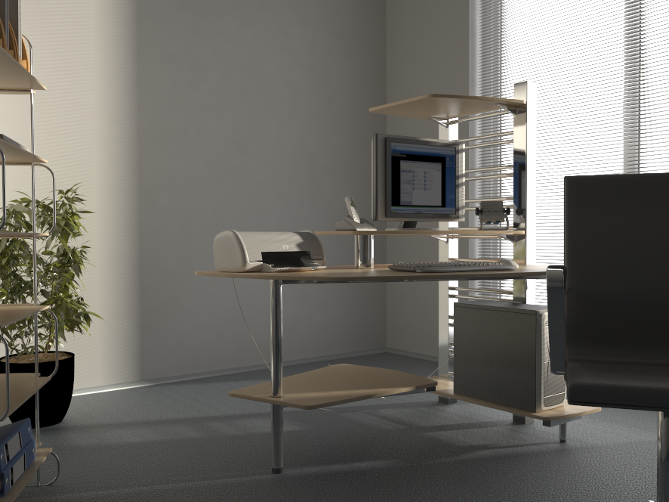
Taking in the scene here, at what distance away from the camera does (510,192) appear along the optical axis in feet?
14.0

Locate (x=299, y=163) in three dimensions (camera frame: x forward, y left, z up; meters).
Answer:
(4.58, 0.24, 0.60)

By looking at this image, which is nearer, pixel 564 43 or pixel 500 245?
pixel 564 43

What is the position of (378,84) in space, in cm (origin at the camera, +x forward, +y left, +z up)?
(501, -33, 124)

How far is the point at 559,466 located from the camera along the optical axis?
99.6 inches

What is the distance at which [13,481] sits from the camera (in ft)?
6.34

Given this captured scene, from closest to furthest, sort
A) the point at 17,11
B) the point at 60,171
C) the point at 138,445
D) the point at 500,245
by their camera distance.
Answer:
the point at 17,11, the point at 138,445, the point at 60,171, the point at 500,245

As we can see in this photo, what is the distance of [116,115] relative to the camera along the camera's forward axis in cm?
379

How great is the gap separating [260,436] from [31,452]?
1024mm

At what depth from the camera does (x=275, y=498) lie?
220 cm

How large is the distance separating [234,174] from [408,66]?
5.12 ft

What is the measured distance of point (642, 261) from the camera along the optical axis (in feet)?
6.33

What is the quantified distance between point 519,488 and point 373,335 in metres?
2.74

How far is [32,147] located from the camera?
2271 millimetres

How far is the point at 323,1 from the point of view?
469 cm

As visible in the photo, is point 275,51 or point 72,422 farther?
point 275,51

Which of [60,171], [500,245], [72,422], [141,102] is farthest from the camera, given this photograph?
[500,245]

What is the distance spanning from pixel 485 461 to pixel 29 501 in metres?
1.63

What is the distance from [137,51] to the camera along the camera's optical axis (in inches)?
152

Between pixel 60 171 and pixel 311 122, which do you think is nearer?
pixel 60 171

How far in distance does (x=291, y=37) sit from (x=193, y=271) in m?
1.72

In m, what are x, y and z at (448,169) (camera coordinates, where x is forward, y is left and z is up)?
(3.11, -0.53, 0.37)

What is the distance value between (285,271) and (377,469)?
2.67ft
